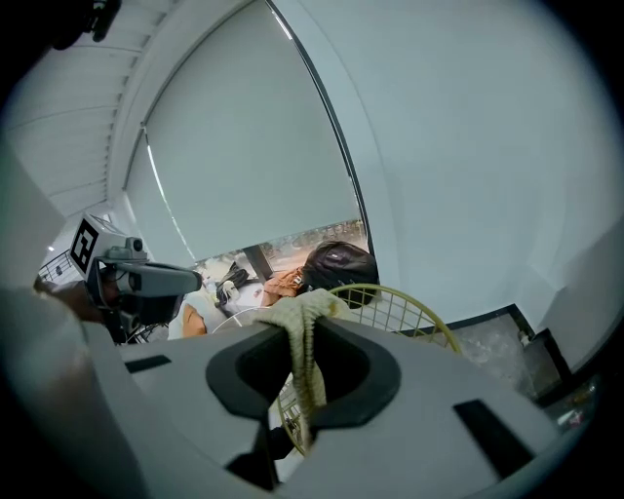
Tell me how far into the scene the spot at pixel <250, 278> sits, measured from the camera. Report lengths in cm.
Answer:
It's 138.1 cm away.
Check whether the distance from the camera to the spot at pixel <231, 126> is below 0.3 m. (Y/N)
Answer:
N
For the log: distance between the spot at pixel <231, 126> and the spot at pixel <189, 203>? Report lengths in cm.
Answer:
About 77.3 cm, straight-line.
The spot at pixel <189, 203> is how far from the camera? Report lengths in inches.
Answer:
Looks like 41.9 in.
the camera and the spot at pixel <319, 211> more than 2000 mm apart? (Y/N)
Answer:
N
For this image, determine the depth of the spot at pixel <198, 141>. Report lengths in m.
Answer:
It's about 0.788 m away.
